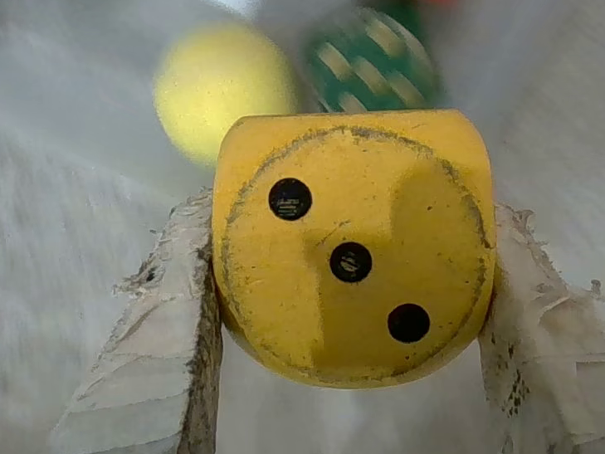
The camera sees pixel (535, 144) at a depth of 254 mm.
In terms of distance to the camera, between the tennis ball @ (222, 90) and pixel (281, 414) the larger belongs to pixel (281, 414).
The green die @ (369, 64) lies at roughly 206 mm from the camera.
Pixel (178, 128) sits 229 mm from the camera.
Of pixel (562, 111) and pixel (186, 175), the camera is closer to pixel (562, 111).
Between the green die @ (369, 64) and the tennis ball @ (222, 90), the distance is 60 mm.
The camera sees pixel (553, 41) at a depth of 238 mm.
